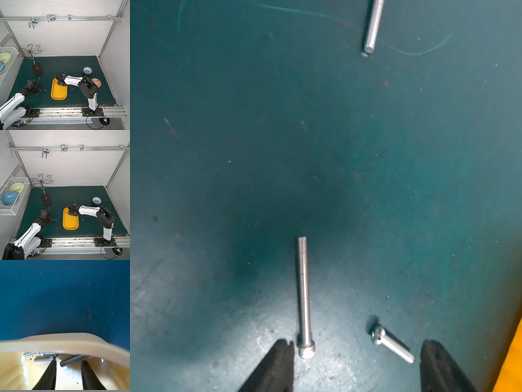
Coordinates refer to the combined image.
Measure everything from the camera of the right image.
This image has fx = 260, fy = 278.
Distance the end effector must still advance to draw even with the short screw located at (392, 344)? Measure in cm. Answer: 3.7 cm
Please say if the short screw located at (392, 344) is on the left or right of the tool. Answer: right
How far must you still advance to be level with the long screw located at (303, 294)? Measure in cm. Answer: 3.3 cm
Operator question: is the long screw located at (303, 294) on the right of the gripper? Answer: no
